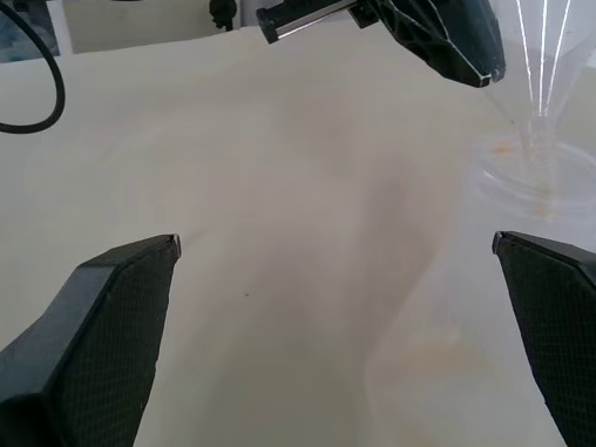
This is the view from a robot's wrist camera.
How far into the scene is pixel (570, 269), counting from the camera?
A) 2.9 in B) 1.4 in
A
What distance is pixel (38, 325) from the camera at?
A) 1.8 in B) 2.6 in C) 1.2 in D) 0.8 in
B
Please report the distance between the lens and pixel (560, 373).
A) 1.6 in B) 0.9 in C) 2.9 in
C
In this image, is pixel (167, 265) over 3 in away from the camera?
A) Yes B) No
A
